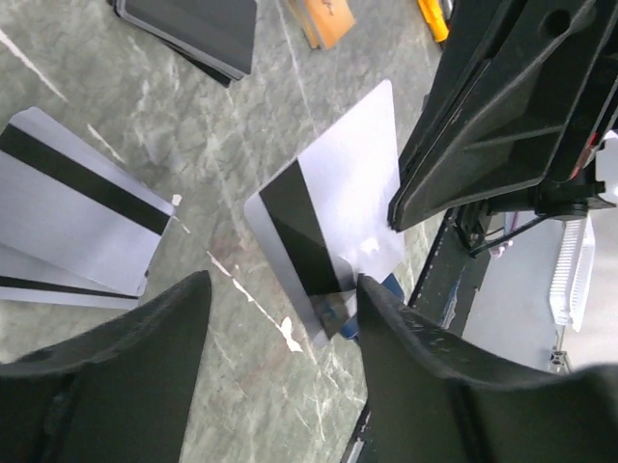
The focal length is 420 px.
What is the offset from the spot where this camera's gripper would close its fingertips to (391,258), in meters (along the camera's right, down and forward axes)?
(0.040, -0.008, 0.008)

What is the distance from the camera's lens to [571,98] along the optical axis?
0.513 ft

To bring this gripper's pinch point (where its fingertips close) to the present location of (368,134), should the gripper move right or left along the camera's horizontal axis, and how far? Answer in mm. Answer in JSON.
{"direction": "right", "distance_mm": 26}

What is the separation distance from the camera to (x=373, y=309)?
0.115 meters

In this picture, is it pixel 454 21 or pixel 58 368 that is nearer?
pixel 58 368

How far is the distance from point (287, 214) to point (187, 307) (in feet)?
0.129

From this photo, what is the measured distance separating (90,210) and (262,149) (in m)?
0.132

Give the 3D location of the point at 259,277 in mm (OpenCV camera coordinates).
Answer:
(-35, 32, 293)

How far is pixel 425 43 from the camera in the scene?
48.2 centimetres

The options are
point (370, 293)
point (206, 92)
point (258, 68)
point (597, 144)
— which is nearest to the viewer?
point (370, 293)

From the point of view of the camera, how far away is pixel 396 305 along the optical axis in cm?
11.0

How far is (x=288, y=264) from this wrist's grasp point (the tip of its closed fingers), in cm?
3.5

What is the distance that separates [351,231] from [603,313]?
1600mm

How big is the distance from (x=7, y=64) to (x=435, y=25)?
1.451 ft

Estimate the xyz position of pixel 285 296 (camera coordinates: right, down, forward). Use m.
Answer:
(-0.018, 0.048, 0.310)

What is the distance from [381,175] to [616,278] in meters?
1.420

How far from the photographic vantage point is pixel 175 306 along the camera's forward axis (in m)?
0.106

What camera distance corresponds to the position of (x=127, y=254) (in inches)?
8.36

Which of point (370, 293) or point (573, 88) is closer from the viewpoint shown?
point (370, 293)

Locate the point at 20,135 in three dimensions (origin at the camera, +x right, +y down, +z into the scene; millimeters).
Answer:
(-127, -42, 179)

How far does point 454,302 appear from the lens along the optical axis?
505 mm

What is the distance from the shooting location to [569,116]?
16.0cm

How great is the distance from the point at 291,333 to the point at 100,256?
0.156m

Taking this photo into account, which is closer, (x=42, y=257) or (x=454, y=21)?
(x=454, y=21)

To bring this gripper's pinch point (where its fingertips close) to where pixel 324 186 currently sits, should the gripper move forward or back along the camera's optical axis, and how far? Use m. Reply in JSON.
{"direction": "back", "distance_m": 0.036}

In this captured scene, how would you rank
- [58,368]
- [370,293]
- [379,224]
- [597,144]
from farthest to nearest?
[597,144], [379,224], [370,293], [58,368]

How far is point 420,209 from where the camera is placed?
0.487 feet
